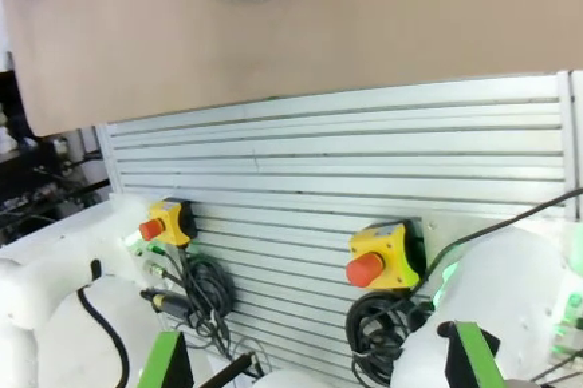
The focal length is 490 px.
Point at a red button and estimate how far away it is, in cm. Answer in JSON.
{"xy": [366, 266], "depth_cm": 59.7}
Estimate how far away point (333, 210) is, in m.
0.724
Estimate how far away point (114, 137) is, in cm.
105.2
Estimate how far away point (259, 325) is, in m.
0.964
